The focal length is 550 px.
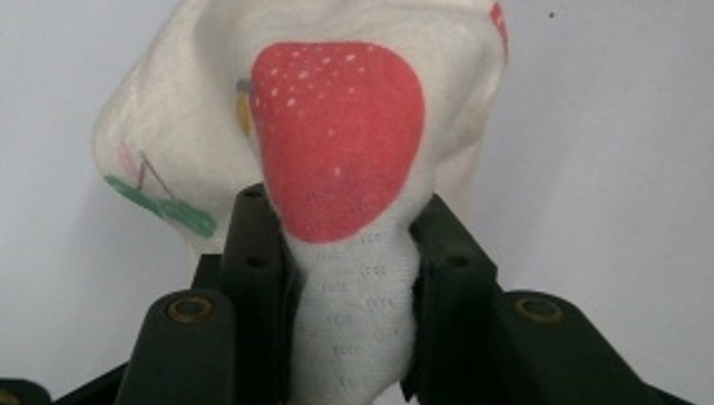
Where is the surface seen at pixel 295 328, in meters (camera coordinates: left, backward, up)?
(0.009, -0.081, -0.019)

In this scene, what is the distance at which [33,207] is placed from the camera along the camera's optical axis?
0.193m

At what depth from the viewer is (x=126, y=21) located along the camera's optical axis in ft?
0.659

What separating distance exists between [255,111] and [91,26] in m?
0.159

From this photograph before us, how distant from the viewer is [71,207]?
19.3 cm

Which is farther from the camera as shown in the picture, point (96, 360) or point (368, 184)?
point (96, 360)

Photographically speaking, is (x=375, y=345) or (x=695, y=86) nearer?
(x=375, y=345)

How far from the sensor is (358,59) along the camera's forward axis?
76 millimetres

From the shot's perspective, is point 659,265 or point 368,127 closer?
point 368,127

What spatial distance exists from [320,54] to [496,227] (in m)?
0.138

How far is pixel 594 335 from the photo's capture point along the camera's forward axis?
0.071 meters

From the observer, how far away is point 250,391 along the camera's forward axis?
80 millimetres

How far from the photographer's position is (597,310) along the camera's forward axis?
0.649 feet

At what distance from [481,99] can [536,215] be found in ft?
0.388

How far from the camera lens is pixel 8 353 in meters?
0.187

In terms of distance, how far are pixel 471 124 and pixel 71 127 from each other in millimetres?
163

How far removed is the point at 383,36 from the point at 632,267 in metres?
0.158

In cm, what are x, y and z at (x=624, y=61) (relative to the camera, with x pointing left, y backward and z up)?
(-9.4, -20.7, 5.0)

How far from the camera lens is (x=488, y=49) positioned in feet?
0.289

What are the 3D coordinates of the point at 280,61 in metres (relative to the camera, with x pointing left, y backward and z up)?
(0.011, -0.076, 0.020)

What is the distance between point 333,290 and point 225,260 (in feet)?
0.054
